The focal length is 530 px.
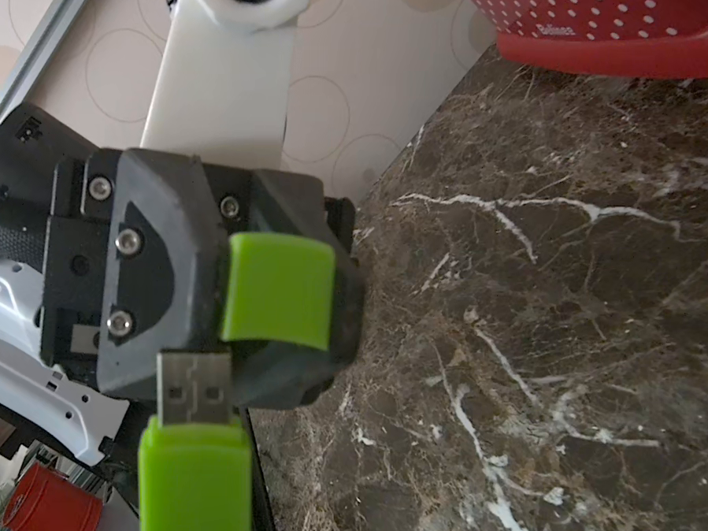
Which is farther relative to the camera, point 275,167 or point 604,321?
point 604,321

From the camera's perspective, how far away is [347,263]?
98mm

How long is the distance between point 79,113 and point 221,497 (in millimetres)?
662

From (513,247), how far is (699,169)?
0.377 feet

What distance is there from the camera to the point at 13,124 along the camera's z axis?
7.92 inches

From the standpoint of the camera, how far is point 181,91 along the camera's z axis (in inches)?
6.27

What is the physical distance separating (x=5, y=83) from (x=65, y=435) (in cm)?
44.2

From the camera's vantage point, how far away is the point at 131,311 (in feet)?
0.446

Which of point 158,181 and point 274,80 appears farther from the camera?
point 274,80

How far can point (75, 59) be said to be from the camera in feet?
1.961

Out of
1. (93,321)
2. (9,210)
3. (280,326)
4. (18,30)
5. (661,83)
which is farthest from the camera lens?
(18,30)

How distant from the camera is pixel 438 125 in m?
0.675

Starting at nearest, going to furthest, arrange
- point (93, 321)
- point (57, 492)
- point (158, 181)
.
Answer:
point (158, 181)
point (93, 321)
point (57, 492)

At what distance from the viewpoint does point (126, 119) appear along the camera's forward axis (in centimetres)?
64.0

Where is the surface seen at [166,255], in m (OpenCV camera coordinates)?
(-0.051, -0.003, 0.138)

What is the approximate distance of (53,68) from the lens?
590mm

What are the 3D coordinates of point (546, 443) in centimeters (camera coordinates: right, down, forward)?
(10.3, 9.6, 34.4)

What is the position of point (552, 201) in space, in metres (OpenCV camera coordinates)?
(0.140, -0.044, 0.465)

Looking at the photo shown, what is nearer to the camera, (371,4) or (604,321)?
(604,321)

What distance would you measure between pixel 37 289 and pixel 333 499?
278 millimetres

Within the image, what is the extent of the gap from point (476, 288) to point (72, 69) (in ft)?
1.701

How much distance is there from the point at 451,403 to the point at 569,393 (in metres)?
0.079

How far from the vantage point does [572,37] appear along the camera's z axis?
0.489 metres
